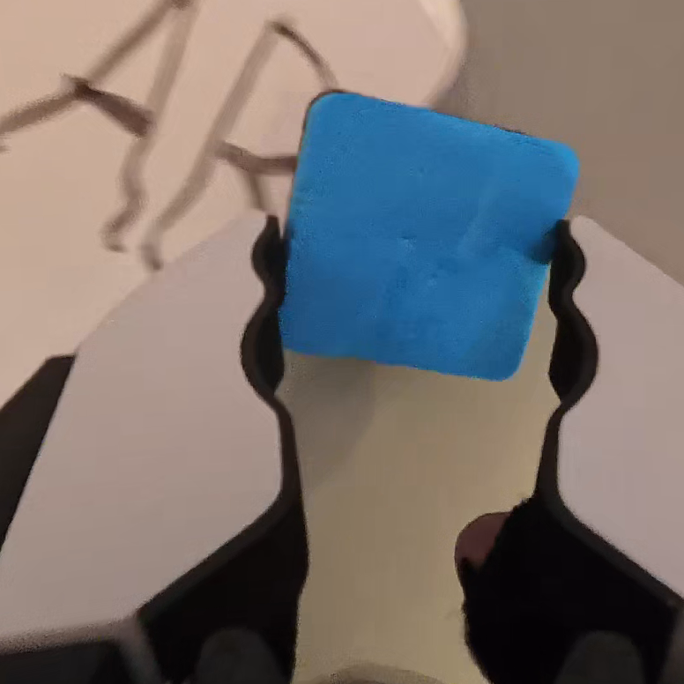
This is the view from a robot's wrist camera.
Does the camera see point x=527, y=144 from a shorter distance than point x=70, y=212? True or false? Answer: true
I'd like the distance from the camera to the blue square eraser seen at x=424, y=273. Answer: 5.2 inches or so.
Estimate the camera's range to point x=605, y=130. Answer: I'd say 6.7 inches.
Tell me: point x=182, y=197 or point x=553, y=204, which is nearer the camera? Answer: Closer: point x=553, y=204
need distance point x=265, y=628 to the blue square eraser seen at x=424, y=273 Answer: Just about 2.8 inches.
